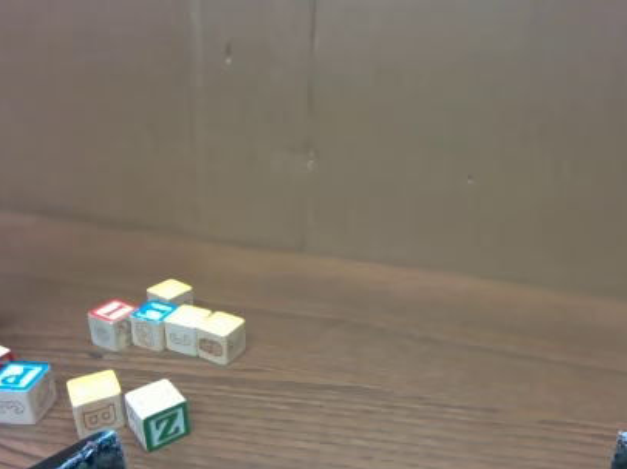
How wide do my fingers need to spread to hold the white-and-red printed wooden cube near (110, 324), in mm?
33 mm.
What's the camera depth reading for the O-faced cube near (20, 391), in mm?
329 mm.
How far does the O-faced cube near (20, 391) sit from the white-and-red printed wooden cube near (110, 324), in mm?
94 mm.
